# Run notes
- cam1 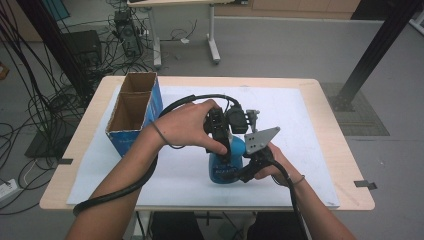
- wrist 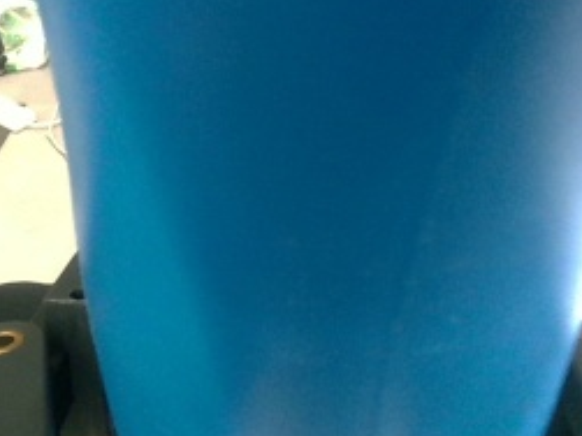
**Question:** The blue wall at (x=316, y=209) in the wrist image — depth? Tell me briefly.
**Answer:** It's about 4.5 centimeters away.

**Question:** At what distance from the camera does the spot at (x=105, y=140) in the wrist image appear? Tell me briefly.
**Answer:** The depth is 4.6 centimeters.

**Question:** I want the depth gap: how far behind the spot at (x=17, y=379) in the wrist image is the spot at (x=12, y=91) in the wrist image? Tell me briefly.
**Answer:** Close to 166.5 centimeters.

